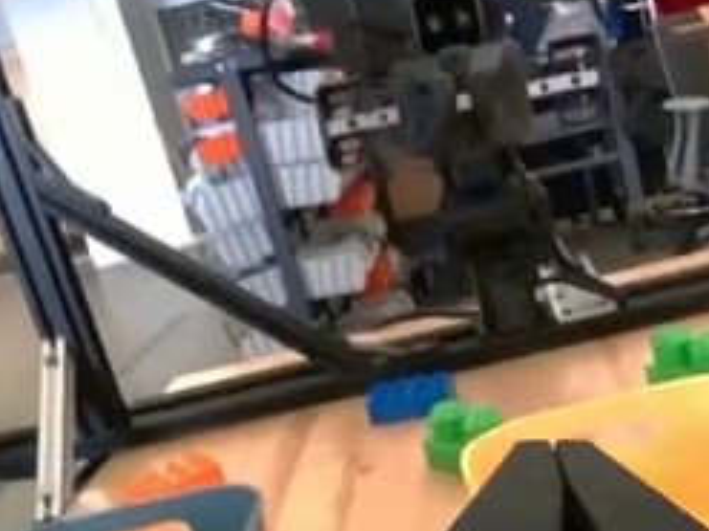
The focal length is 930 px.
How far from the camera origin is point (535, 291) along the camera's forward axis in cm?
75.1

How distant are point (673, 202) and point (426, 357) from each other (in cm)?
316.9

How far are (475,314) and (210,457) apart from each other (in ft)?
0.836

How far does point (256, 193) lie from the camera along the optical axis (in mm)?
2821

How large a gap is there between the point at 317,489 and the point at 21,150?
1.161 feet

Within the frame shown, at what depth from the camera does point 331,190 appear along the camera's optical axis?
286.6 centimetres

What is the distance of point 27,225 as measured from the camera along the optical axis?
75.2 centimetres

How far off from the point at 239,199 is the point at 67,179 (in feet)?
7.001

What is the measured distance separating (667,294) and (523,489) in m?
0.695

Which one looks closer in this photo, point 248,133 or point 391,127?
point 391,127

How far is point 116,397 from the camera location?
795mm

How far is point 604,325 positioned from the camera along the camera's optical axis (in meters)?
0.730

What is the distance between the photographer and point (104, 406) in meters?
0.790

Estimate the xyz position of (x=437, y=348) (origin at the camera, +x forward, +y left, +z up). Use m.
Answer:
(0.755, -0.070, -0.069)

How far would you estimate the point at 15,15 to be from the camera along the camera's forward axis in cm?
499.1

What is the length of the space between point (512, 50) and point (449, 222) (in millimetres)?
193

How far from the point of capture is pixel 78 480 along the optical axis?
75.2 cm

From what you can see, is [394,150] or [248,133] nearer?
[394,150]

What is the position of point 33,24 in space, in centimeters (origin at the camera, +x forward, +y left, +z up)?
(498.8, 161.5, 121.9)

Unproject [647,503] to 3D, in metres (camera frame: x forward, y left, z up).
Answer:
(0.082, -0.027, -0.022)
